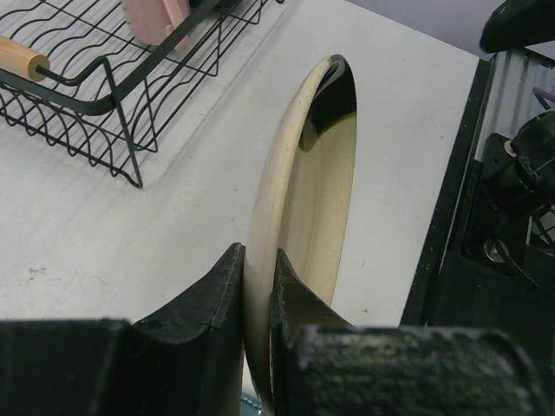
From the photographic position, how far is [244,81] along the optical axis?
1.659ft

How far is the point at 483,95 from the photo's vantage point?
56.3 centimetres

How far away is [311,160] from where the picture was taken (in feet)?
0.61

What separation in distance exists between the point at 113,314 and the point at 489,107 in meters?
0.57

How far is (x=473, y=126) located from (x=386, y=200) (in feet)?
0.64

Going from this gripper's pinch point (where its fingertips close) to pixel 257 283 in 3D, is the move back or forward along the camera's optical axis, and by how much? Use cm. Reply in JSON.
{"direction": "back", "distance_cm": 4.8}

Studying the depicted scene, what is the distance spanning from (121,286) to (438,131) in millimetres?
442

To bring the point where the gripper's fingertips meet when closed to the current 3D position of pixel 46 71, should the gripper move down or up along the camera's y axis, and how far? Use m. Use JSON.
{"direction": "up", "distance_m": 0.104}

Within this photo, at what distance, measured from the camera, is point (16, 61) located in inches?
8.83

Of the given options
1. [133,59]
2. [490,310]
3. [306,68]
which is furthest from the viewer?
[306,68]

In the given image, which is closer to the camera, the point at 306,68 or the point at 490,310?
the point at 490,310

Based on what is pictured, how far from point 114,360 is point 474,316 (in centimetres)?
44.4

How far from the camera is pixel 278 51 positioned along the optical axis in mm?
540

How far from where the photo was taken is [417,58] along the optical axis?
1.887 feet

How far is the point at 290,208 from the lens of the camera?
173 mm

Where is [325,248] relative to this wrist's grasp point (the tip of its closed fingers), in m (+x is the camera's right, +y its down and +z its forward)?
(0.035, 0.004, 0.067)

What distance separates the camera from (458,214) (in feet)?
1.50

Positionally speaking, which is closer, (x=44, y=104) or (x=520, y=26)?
(x=520, y=26)

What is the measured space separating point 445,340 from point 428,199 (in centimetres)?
46.3

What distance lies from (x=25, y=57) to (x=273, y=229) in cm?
21.9

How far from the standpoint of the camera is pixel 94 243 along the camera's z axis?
1.250 feet

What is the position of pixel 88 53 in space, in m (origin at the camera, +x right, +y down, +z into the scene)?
(-0.244, -0.200, 0.480)

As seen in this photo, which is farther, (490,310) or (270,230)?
(490,310)

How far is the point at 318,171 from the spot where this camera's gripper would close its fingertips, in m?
0.07

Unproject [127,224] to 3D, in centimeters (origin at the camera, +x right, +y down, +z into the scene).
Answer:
(-15.9, 1.7, 39.5)

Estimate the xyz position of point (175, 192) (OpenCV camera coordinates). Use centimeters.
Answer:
(-11.4, -1.7, 41.8)

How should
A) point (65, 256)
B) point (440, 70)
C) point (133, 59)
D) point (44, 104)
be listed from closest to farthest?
1. point (65, 256)
2. point (44, 104)
3. point (133, 59)
4. point (440, 70)
